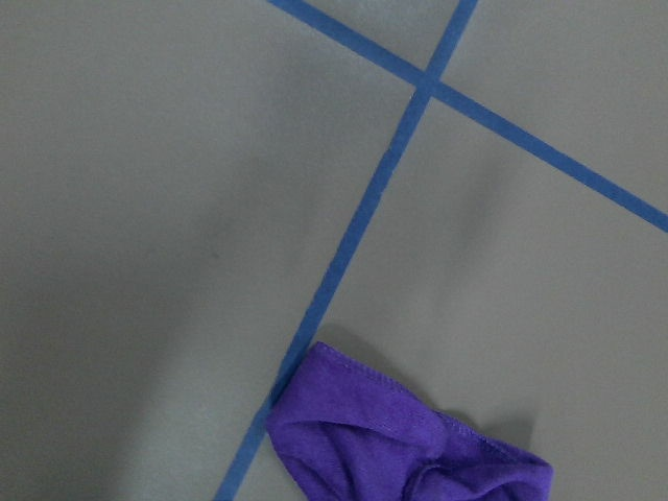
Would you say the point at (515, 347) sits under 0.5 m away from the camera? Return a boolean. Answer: True
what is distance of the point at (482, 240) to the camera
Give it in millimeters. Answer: 283 mm or so.
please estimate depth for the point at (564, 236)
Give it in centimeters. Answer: 29 cm.
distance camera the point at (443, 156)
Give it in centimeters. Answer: 28 cm.
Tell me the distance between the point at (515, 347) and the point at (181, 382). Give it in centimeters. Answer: I'd say 19 cm.
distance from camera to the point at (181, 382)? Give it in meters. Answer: It's 0.25 m away.
